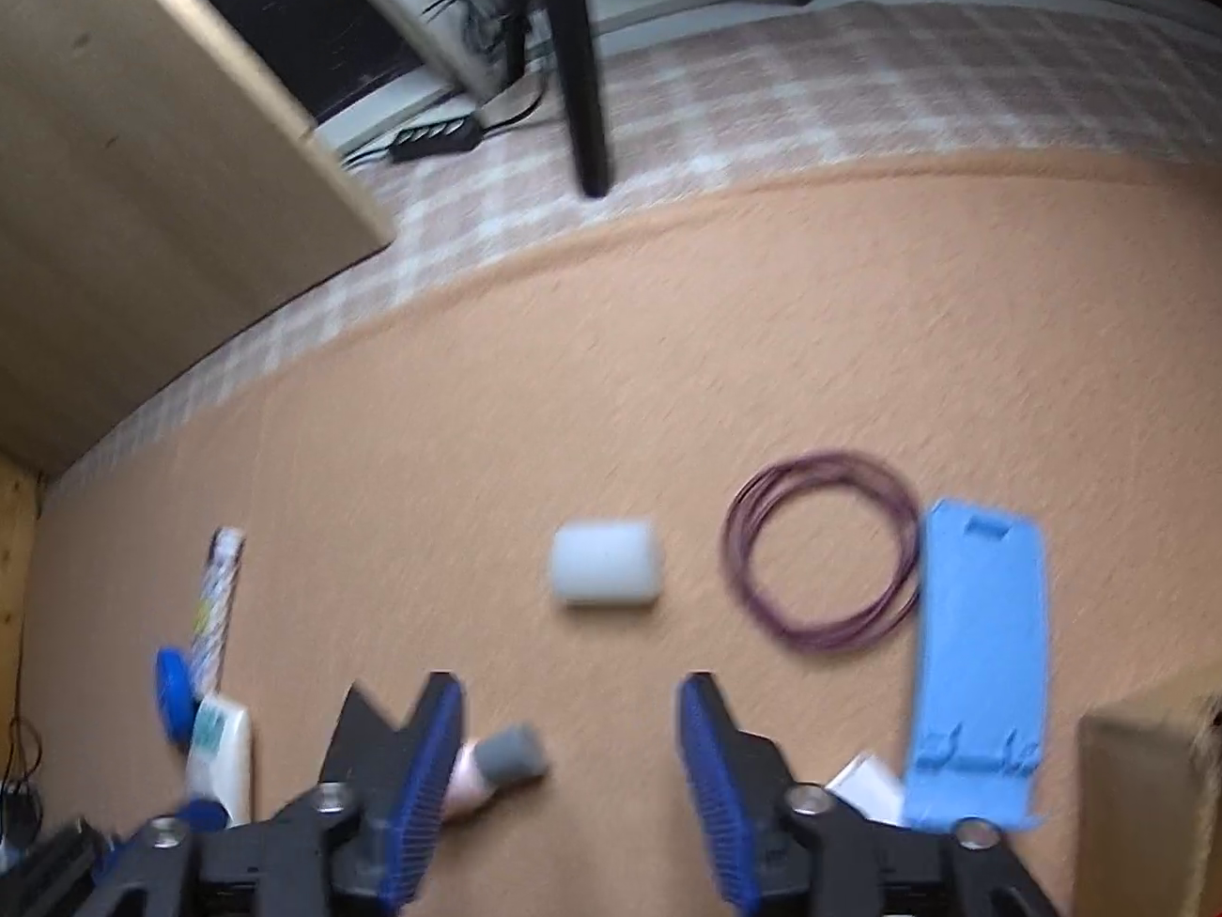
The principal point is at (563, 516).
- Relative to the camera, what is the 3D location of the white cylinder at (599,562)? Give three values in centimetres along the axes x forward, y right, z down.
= (15.8, 0.9, 0.7)
